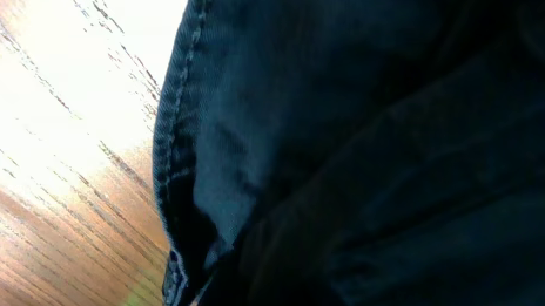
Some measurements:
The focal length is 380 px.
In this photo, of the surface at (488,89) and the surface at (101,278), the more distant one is the surface at (101,278).
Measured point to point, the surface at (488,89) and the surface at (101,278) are 11.4 cm apart.
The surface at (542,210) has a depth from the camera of 8.5 cm.
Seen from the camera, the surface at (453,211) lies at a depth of 8.6 cm.
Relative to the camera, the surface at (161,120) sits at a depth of 7.4 cm.
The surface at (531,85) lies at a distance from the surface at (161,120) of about 6.8 cm.
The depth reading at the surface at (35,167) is 8.7 cm.
